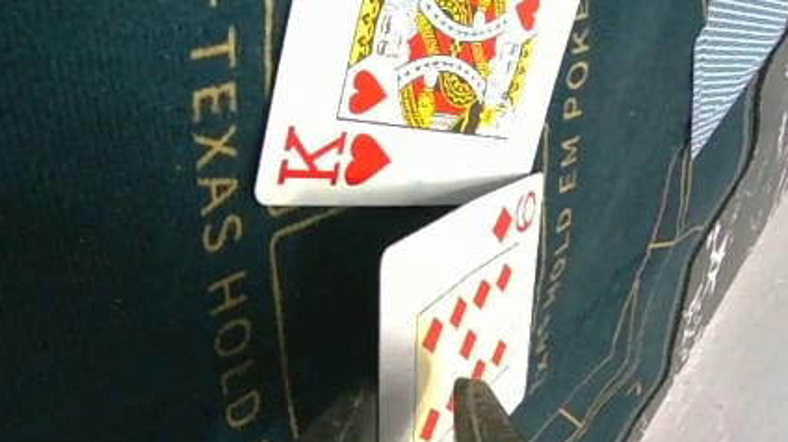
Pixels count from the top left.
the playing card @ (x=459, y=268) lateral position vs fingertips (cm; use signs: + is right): 1.0
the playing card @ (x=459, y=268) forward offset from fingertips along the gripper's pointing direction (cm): 2.9
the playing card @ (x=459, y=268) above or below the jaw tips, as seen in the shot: above
